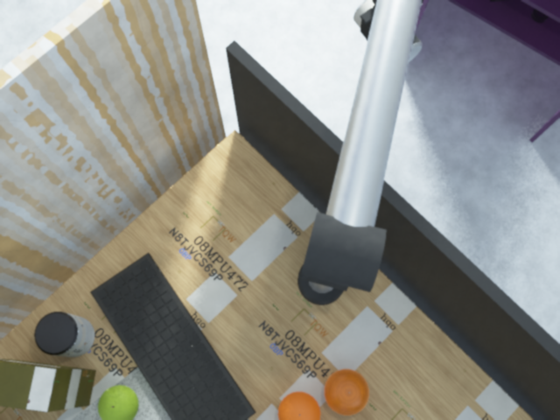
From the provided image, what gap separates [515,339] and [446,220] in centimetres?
111.0

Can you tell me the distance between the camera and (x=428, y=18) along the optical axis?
221.8cm

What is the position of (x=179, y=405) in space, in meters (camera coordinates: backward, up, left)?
(-1.128, -0.350, 0.179)

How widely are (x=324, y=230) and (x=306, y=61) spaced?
5.324 feet

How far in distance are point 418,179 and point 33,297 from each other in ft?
4.146

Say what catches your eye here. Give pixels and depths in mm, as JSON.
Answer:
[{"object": "can", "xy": [64, 334], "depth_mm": 1066}]

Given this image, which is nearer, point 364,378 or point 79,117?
point 79,117

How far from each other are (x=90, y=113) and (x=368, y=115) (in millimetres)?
449

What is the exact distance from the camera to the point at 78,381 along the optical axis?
1.060 meters

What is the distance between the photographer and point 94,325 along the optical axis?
1179mm

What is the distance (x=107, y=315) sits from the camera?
1168mm

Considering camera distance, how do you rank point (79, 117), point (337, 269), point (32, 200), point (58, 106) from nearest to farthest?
point (337, 269)
point (58, 106)
point (79, 117)
point (32, 200)

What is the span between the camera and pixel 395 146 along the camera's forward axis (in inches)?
82.53

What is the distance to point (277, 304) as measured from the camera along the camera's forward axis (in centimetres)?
118.9

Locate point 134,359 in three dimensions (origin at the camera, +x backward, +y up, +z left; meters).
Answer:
(-1.148, -0.272, 0.266)

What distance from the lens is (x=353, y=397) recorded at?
107.7cm

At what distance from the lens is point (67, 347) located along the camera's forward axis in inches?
41.79

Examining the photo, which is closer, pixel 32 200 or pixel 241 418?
pixel 32 200
